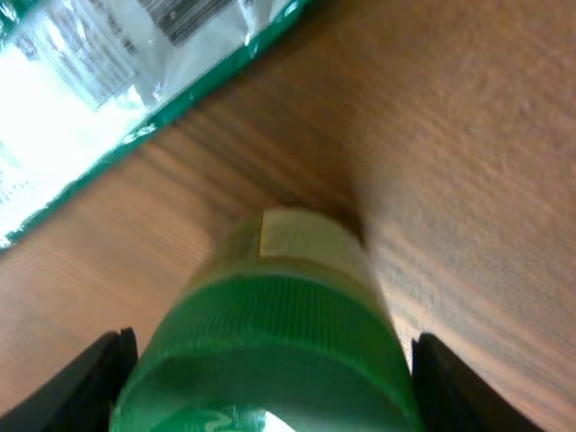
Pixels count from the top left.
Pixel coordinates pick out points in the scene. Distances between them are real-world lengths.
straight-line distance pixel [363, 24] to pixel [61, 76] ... 4.2 inches
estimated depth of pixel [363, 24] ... 5.3 inches
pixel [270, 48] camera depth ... 5.4 inches
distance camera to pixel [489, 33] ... 5.2 inches
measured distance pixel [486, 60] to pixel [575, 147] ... 1.7 inches
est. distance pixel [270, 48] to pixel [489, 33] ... 2.9 inches
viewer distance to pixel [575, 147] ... 5.5 inches
